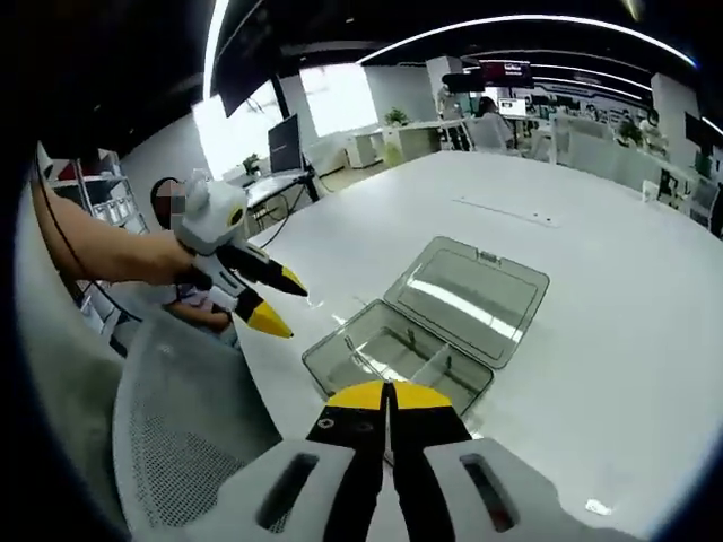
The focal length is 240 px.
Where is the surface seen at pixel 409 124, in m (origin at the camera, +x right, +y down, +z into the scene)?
(0.514, -2.650, 3.600)

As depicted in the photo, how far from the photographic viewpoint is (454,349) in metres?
0.21

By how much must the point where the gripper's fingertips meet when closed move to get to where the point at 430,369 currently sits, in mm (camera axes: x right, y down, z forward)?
(36, 34, 78)

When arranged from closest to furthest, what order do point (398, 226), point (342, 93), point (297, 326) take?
point (297, 326), point (398, 226), point (342, 93)

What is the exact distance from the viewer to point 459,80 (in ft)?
8.46

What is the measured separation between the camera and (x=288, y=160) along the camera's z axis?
83.6 cm

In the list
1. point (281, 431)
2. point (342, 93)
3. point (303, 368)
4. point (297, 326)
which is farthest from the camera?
point (342, 93)

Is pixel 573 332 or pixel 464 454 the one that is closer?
pixel 464 454

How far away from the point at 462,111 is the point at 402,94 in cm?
218.9

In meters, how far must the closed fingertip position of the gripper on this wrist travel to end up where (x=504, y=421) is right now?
0.15

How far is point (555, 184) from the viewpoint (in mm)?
579

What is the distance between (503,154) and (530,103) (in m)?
3.73

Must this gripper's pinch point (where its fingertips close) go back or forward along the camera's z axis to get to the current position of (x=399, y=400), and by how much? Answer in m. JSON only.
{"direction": "back", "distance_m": 0.039}

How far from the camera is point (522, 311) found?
0.692 feet

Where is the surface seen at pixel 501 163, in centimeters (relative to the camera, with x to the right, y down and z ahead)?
(50.7, -46.8, 83.2)

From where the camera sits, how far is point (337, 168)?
4554 millimetres

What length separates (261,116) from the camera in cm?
295.8

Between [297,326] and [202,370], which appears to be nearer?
[202,370]

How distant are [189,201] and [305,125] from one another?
4.70 m

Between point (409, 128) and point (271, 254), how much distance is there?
371.3cm

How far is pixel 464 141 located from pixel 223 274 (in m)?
4.39

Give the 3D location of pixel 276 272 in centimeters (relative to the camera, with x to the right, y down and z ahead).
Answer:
(-13.3, -0.2, 28.4)

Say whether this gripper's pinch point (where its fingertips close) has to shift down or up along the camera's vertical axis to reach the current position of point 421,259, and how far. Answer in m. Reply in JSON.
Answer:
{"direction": "up", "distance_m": 0.075}

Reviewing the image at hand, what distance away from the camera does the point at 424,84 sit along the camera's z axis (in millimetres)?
4609

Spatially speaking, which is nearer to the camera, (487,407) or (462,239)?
(487,407)

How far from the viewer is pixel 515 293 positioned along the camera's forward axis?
8.93 inches

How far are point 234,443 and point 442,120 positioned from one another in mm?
4860
